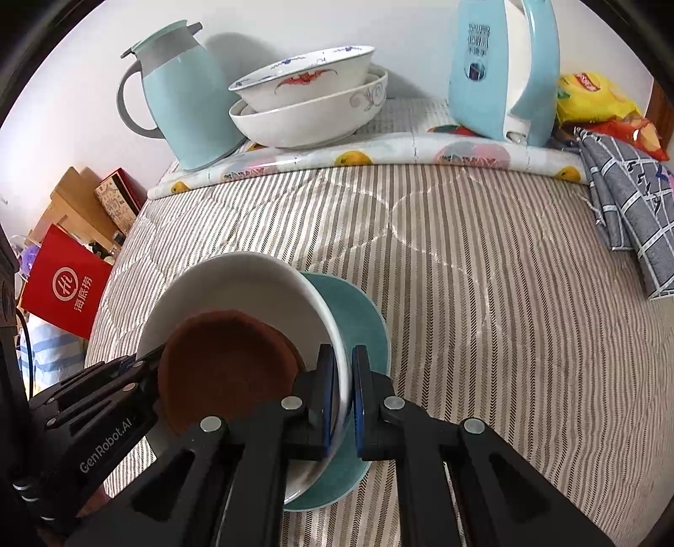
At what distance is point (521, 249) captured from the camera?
177mm

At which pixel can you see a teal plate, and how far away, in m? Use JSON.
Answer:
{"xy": [362, 320], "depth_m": 0.134}

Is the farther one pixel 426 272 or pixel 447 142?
pixel 447 142

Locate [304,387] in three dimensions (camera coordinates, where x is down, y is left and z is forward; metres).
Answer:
(0.036, 0.013, 0.086)

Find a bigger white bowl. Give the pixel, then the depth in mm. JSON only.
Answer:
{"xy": [308, 118], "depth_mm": 204}

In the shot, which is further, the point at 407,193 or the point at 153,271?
the point at 153,271

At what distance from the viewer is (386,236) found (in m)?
0.205

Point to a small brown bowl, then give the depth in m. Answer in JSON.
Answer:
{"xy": [228, 369], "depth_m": 0.110}

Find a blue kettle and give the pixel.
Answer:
(501, 72)

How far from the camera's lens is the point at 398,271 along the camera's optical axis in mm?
189

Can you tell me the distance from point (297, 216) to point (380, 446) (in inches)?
8.26

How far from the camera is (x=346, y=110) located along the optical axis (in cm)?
20.6

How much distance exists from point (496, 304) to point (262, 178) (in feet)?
0.889

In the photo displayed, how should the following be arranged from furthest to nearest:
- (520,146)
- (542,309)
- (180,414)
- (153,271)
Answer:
(153,271), (520,146), (542,309), (180,414)

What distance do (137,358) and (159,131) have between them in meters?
0.342

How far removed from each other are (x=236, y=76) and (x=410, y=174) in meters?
0.340

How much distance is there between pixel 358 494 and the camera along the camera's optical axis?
125mm

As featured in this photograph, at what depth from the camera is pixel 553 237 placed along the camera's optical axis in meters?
0.174

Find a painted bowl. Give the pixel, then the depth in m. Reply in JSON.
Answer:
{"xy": [308, 80], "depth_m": 0.185}

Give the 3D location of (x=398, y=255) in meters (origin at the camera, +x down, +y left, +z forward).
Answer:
(-0.024, -0.043, 0.196)

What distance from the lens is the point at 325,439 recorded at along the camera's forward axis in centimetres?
6.6

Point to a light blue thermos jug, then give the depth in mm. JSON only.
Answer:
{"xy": [185, 96], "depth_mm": 221}

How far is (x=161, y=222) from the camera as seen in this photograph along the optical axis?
0.289 m
